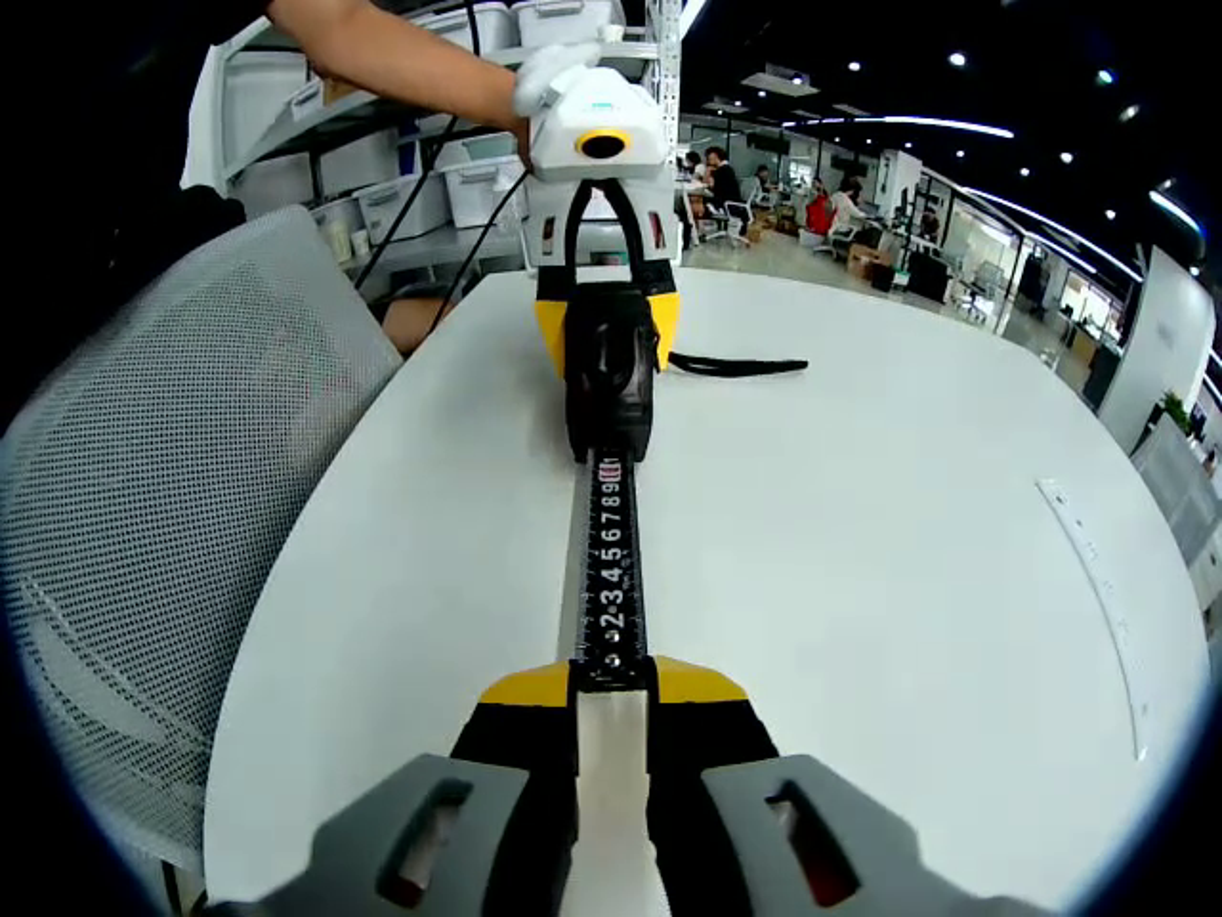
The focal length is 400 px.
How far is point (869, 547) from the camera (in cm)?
18.3
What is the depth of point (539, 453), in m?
0.232
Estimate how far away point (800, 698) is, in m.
0.129
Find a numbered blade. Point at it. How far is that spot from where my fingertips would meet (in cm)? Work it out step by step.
Where the fingertips would meet: pixel (632, 655), depth ≈ 12.5 cm
Numbered blade: pixel (613, 600), depth ≈ 13.7 cm
Forward = object depth - fingertip depth = 13.7 - 12.5 = 1.2 cm
Right of the fingertips ≈ -0.6 cm
Down from the fingertips ≈ -1.6 cm
Distance = √(forward² + right² + down²) = √(1.2² + (-0.6)² + (-1.6)²) = 2.1 cm
